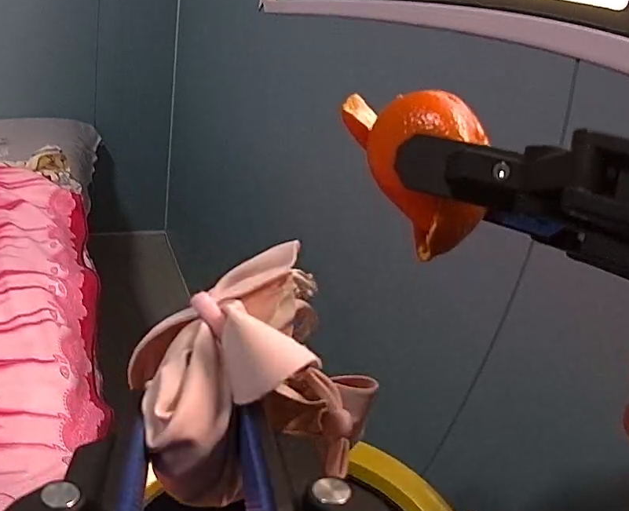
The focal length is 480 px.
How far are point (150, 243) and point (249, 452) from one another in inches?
67.24

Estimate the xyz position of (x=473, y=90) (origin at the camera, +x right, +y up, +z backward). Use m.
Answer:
(0.152, 0.149, -0.412)

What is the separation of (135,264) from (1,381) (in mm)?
1206

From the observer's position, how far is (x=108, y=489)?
79 mm

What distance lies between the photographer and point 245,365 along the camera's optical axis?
0.356 feet

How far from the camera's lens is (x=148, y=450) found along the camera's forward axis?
0.322 feet

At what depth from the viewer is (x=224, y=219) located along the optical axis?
111.4 cm

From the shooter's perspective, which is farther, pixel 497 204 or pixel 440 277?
pixel 440 277

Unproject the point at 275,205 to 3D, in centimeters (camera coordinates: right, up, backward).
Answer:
(-6.8, 8.8, -84.5)

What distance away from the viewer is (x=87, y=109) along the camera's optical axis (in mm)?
1469

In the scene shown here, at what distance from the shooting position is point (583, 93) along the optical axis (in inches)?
12.09

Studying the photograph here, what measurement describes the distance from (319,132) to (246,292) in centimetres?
58.4

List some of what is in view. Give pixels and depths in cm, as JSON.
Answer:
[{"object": "blue wall", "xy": [465, 345], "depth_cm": 44.1}, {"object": "crumpled pink glove", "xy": [231, 369], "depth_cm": 10.9}]

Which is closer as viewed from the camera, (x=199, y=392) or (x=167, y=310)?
(x=199, y=392)

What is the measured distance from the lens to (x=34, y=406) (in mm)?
386

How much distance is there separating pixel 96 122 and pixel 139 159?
8.41 inches

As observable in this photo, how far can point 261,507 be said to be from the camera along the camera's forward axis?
0.08m

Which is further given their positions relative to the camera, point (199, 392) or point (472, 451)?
point (472, 451)
